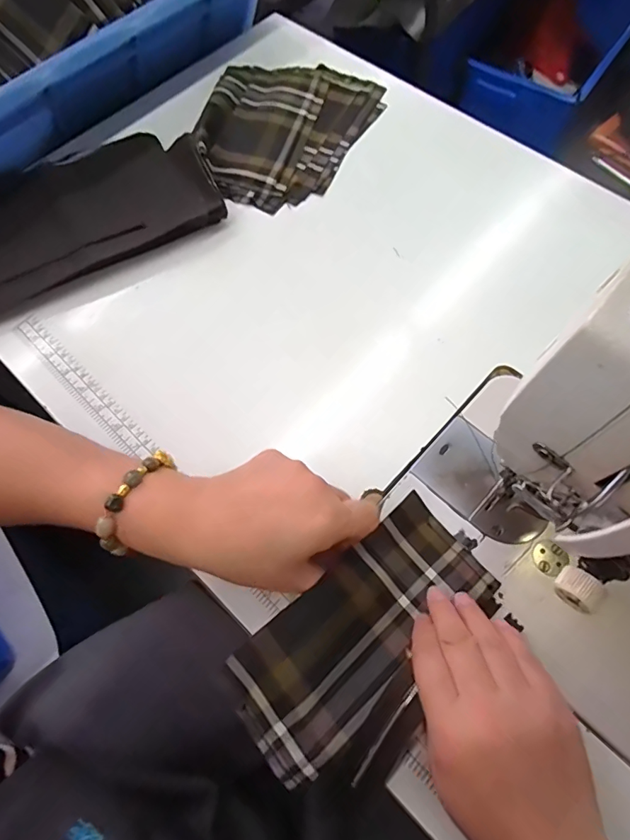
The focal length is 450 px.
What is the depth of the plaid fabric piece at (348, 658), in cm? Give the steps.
Edge pixels: (258, 749), (473, 556)
Real size ≈ 19.3 cm
Size in the image = √((473 - 258)² + (749 - 556)²) = 289 px
Depth = focal length × real size / size in the image = 450 × 19.3 / 289 = 30.1 cm
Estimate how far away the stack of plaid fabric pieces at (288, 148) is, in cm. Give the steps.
Edge pixels: (200, 114), (381, 114)
Real size ≈ 19.8 cm
Size in the image = 381 - 200 = 181 px
Depth = focal length × real size / size in the image = 450 × 19.8 / 181 = 49.2 cm
